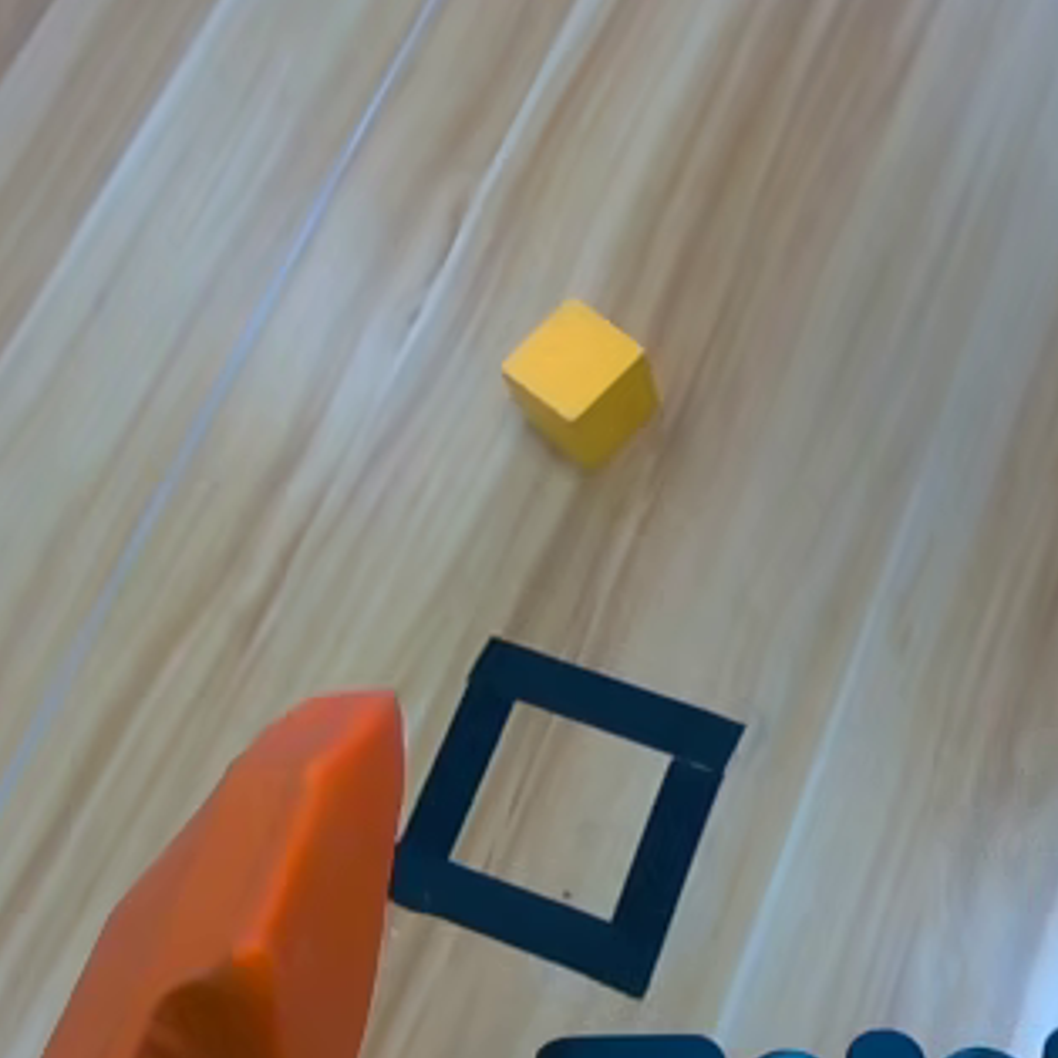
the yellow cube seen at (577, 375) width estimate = 0.05 meters
